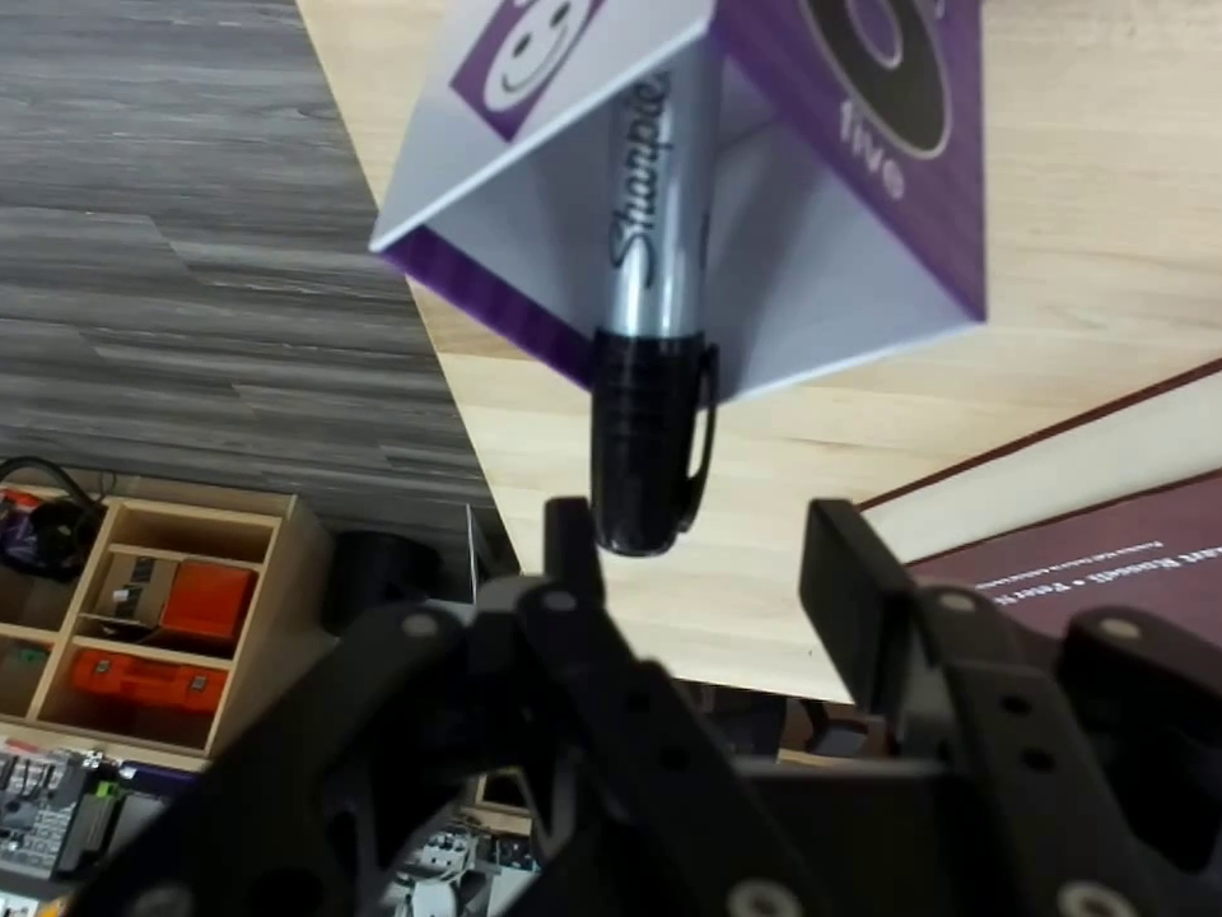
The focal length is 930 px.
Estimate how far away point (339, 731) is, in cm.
9.8
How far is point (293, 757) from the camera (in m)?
0.094
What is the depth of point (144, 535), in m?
3.972
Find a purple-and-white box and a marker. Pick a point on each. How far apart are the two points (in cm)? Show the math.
Purple-and-white box: pixel (847, 237), depth ≈ 18.2 cm
Marker: pixel (654, 354), depth ≈ 18.4 cm
Difference in the image plane ≈ 4.4 cm
Depth difference = 18.4 − 18.2 = 0.2 cm
Total distance = √(difference in the image plane² + depth difference²) = √(4.4² + 0.2²) = 4.4 cm
